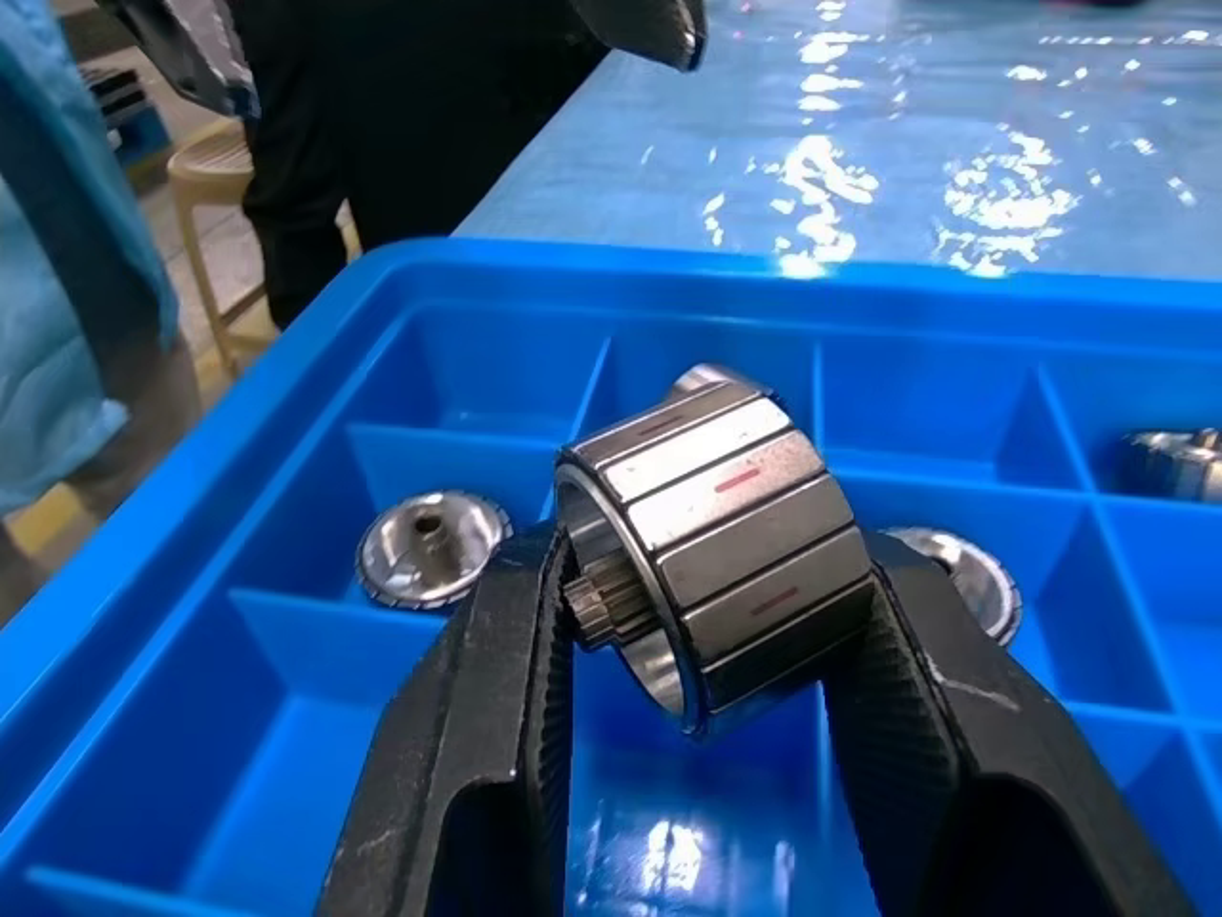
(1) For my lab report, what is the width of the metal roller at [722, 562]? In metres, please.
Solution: 0.031
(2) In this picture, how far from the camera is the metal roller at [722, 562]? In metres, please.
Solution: 0.075
